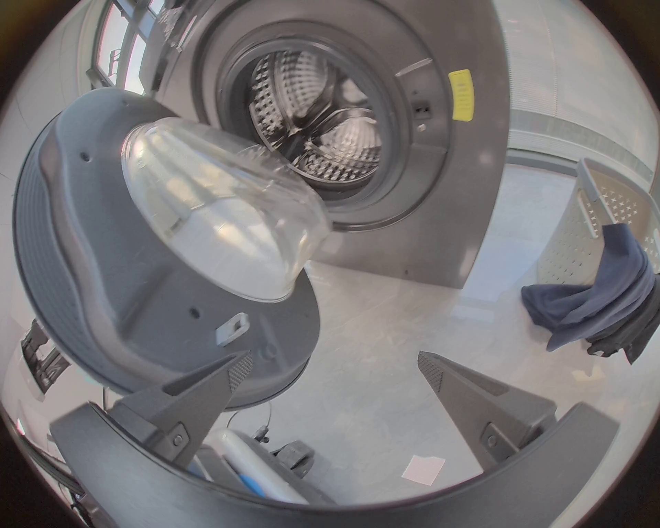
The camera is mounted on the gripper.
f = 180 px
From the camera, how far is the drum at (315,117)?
45.1 centimetres
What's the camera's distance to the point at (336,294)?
62.1 centimetres
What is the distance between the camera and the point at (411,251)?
38.1 centimetres
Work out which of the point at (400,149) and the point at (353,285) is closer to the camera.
The point at (400,149)
